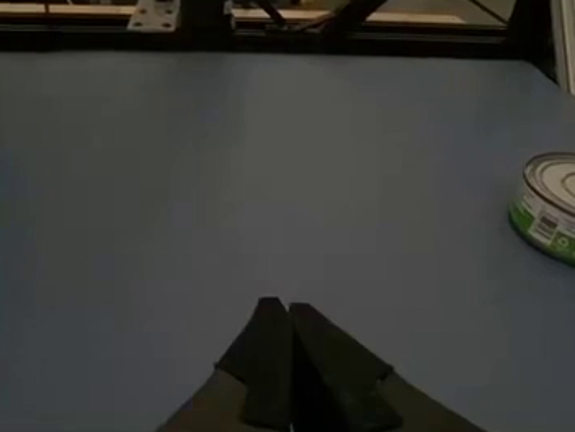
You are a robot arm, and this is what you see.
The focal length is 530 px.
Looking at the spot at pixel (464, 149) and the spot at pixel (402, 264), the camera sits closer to the spot at pixel (402, 264).
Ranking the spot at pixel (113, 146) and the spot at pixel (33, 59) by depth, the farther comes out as the spot at pixel (33, 59).
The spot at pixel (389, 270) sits 301 millimetres from the camera.
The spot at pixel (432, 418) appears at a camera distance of 63 millimetres.
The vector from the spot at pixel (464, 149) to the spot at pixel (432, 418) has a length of 394 millimetres.
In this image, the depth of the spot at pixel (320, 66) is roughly 566 millimetres.
